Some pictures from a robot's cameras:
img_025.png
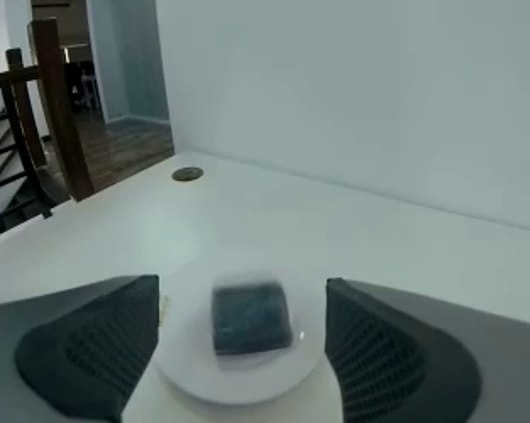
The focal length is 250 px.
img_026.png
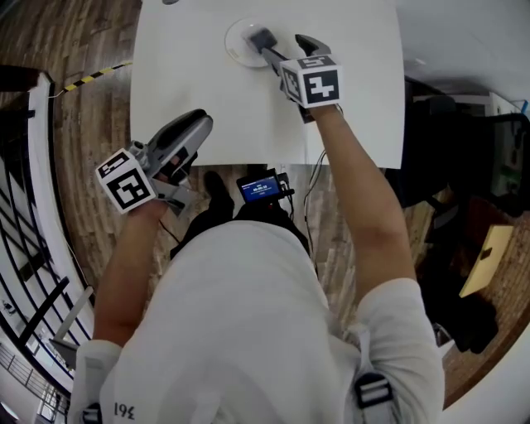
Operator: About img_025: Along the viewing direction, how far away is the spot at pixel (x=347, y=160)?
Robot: 53.4cm.
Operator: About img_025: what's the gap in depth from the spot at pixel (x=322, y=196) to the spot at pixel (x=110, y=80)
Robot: 301.1cm.
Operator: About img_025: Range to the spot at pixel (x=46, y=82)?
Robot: 98.8cm.
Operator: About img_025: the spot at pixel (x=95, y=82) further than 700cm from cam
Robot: No.
